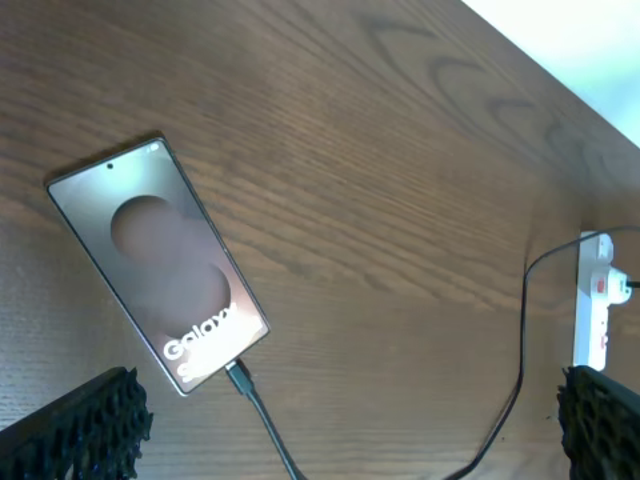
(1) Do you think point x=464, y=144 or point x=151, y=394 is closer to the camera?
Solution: point x=151, y=394
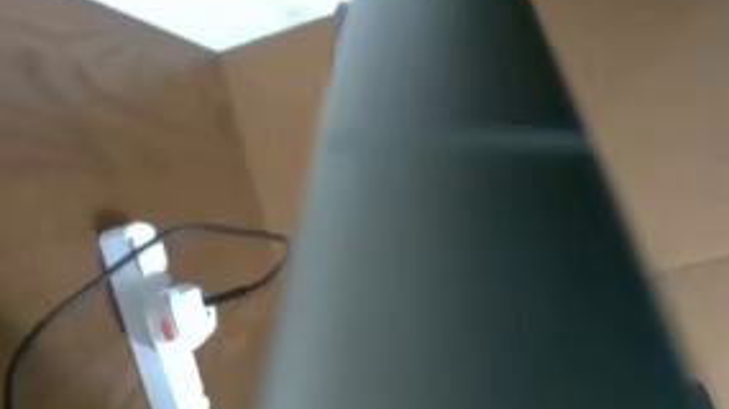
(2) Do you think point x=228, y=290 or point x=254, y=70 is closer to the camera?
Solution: point x=228, y=290
